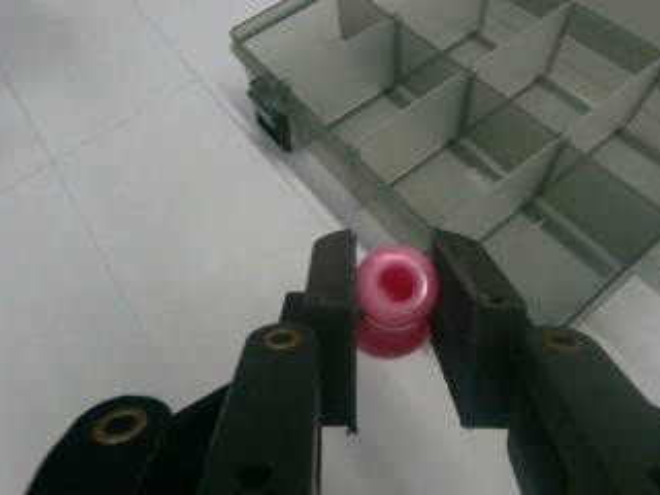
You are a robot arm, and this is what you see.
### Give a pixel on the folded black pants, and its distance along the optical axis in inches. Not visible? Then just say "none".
none

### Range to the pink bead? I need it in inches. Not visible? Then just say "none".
approx. 3.7 in

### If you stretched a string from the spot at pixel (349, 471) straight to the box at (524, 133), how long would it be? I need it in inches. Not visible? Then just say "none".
approx. 5.8 in

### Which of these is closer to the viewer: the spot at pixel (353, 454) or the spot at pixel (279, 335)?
the spot at pixel (279, 335)

